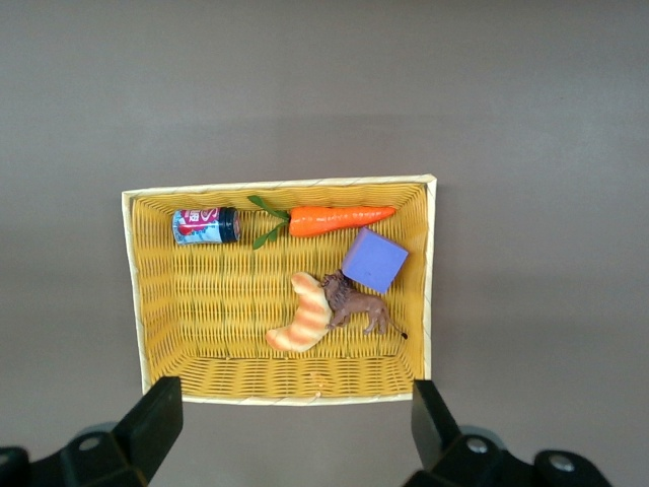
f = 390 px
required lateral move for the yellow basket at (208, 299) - left
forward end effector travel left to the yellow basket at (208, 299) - 39.8cm
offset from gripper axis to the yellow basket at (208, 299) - 15.6cm to the left, 6.5cm down
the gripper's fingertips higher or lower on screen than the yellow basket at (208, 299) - lower
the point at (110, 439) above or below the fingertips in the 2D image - below
